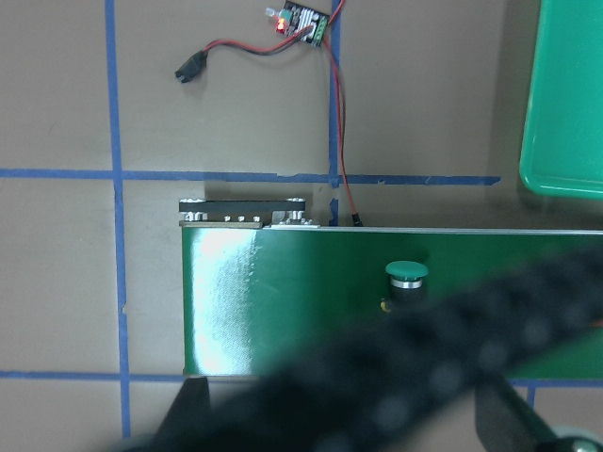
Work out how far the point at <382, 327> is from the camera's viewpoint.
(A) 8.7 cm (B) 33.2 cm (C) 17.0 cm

(C) 17.0 cm

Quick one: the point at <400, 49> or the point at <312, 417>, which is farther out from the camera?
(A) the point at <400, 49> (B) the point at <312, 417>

(A) the point at <400, 49>

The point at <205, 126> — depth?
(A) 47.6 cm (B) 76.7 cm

(A) 47.6 cm

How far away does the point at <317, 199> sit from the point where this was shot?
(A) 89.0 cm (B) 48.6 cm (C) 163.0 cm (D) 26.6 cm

(B) 48.6 cm

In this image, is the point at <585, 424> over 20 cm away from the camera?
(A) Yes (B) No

(A) Yes

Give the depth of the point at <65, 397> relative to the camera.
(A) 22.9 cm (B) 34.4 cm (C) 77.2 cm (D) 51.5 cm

(D) 51.5 cm

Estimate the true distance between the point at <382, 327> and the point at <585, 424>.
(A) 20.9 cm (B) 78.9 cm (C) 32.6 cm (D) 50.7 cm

(D) 50.7 cm

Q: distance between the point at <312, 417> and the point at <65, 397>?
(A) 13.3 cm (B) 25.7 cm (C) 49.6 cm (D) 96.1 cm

(C) 49.6 cm

